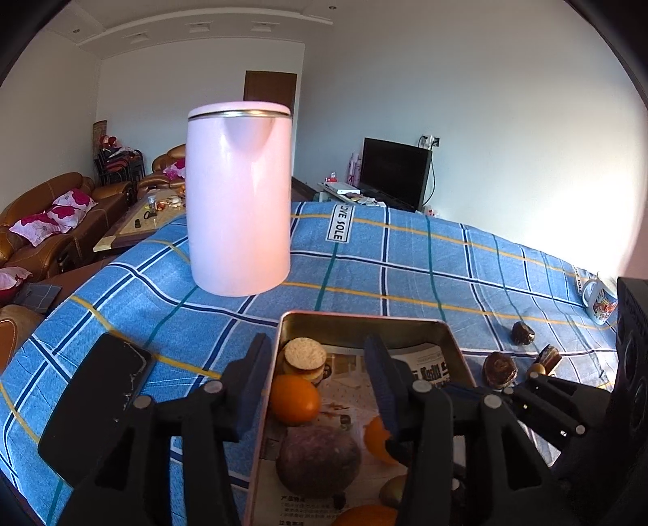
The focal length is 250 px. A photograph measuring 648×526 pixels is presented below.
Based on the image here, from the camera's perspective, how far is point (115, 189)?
7.098 feet

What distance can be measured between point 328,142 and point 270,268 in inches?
122.75

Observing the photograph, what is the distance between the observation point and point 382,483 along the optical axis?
0.394 feet

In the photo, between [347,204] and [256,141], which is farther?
[347,204]

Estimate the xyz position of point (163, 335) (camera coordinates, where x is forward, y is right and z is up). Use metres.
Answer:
(0.211, -0.155, -0.059)

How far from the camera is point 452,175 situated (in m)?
1.380

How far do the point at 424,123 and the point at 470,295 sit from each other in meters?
1.742

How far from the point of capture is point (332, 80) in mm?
2464

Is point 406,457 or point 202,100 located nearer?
point 406,457

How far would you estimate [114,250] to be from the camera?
998 millimetres

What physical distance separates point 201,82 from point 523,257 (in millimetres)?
4375

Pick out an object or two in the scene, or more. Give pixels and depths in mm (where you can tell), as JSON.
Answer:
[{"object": "metal tray", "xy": [357, 320], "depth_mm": 210}, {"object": "blue checked cloth", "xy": [405, 259], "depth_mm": 373}, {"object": "dark purple fruit", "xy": [318, 459], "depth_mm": 101}, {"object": "mug", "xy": [600, 300]}, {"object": "pink kettle", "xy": [239, 198], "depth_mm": 231}, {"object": "black phone", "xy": [97, 401]}]

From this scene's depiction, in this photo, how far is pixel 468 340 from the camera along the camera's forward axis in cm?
24.3

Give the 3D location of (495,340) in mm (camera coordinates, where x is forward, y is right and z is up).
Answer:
(243, 223, -79)

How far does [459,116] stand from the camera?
3.860ft

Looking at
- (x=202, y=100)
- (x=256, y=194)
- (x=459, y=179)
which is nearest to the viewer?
(x=256, y=194)

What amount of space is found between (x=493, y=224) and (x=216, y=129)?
5.009ft

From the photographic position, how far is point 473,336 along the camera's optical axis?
249 mm
